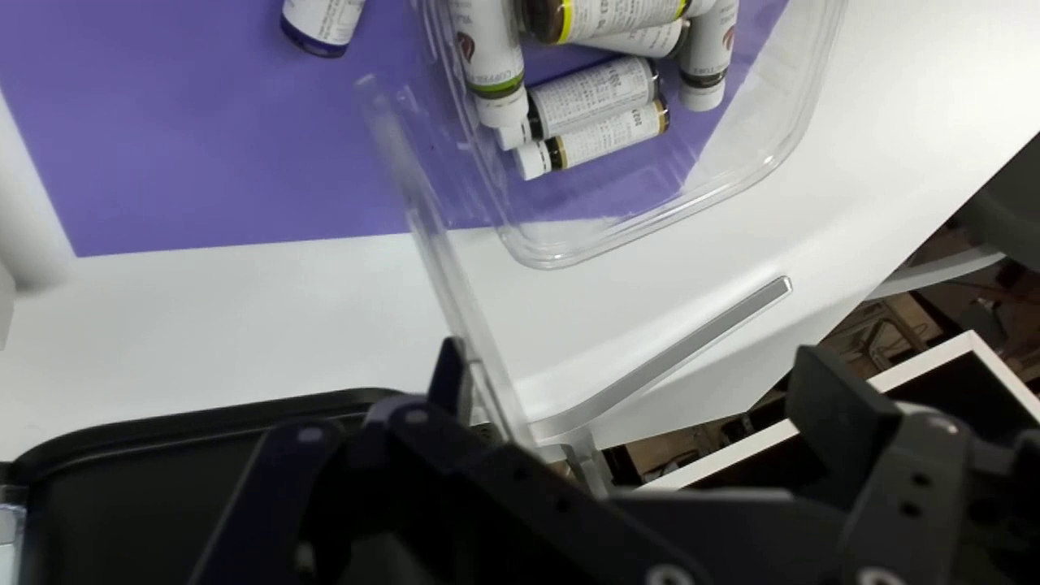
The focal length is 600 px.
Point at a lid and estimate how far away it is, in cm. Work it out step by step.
Pixel: (500, 112)
Opposite edges: (478, 114), (527, 103)
Size in pixels = √((527 - 478)² + (114 - 103)²) = 50 px
True size ≈ 2.1 cm
Depth = focal length · true size / size in pixels = 600 · 2.1 / 50 = 25.2 cm
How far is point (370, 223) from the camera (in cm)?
31.8
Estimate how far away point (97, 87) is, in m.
0.220
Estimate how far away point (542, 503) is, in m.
0.086
